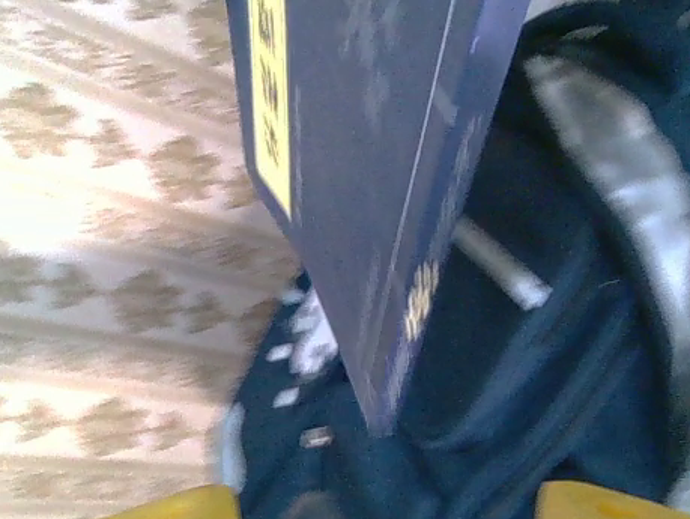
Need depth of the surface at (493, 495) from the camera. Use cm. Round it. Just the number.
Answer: 27
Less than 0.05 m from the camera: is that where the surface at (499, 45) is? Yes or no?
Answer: No.
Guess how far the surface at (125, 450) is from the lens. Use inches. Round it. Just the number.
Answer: 25
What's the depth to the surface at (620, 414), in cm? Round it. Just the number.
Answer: 26
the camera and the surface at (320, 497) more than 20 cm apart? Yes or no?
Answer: Yes.
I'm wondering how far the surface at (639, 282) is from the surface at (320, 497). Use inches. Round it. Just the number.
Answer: 9
